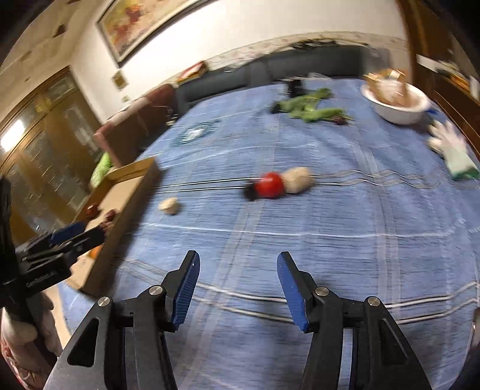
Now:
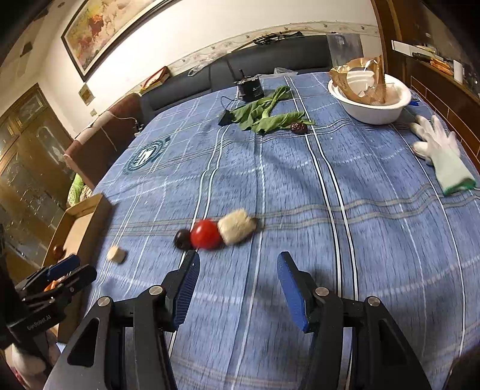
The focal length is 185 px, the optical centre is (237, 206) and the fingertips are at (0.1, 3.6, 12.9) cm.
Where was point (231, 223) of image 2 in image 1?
[296, 175]
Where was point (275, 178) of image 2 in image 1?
[326, 152]
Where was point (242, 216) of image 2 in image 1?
[306, 171]
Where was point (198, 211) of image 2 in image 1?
[261, 171]
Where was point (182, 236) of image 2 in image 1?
[247, 188]
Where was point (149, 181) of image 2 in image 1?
[204, 150]
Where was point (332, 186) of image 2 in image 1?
[371, 161]
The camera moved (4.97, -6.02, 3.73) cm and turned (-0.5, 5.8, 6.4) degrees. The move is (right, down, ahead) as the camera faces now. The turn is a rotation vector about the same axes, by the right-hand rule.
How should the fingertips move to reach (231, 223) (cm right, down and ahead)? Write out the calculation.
In image 1: (296, 175)
Lens distortion: small
With the camera's turn undone = (296, 175) rotated by (0.5, -5.8, -6.4) degrees = (272, 169)
Parallax in y = 169 - 223 = -54 px
Pixels from centre = 169 - 206 = -37 px
Depth = (focal length * move down - pixels from centre * move ahead) / parallax = (185 * (-6.02) - (-37) * 3.73) / (-54) = (-1113.7 - (-138.01)) / (-54) = -975.69 / (-54) = 18.1 cm
Right of the camera = (x - centre x) * depth / focal length = (231 - 237) * 18.1 / 185 = -0.6 cm
Down from the camera = (y - centre y) * depth / focal length = (223 - 206) * 18.1 / 185 = 1.7 cm
Offset = (right, down, depth) - fingertips = (-0.6, 1.7, 18.1) - (0.1, 3.6, 12.9) = (-0.7, -1.9, 5.2) cm
Between the fingers? no
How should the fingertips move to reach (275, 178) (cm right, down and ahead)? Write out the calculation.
In image 1: (326, 152)
Lens distortion: too large to triangulate
Depth ~ 21.1 cm
Right of the camera ~ 4.5 cm
Down from the camera ~ -3.3 cm
Offset = (right, down, depth) - fingertips = (4.5, -3.3, 21.1) - (0.1, 3.6, 12.9) = (4.4, -6.9, 8.2) cm
Between the fingers? no
